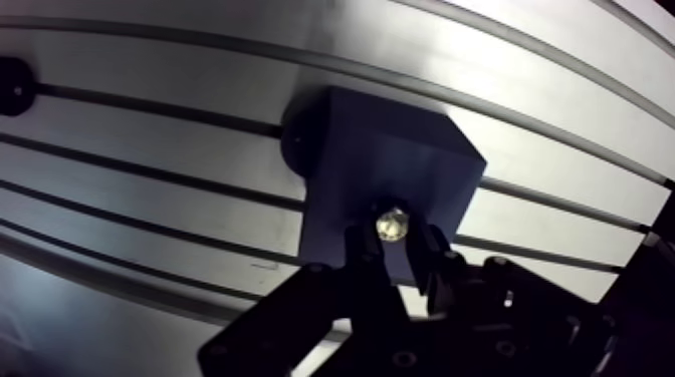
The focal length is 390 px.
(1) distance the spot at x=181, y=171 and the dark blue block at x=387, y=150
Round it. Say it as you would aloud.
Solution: Fifteen centimetres.
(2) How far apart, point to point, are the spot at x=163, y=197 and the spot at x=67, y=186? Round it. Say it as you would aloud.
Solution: Nine centimetres.
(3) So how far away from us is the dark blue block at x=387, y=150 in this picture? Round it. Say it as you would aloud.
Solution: Sixteen centimetres.
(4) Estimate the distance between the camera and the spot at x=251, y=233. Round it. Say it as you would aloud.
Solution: Twenty-eight centimetres.
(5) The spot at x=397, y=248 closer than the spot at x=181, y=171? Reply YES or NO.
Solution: YES.
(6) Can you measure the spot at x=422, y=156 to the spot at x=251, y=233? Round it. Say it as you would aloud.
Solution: Fifteen centimetres.
